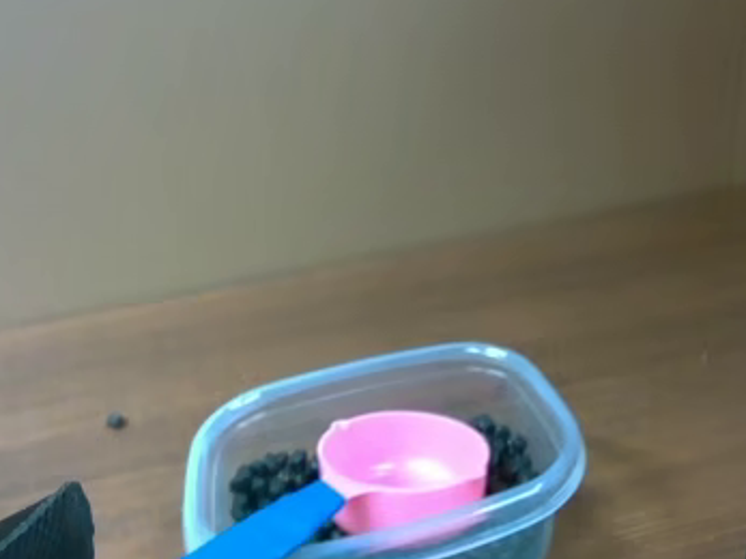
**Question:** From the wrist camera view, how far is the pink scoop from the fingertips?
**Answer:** around 23.2 cm

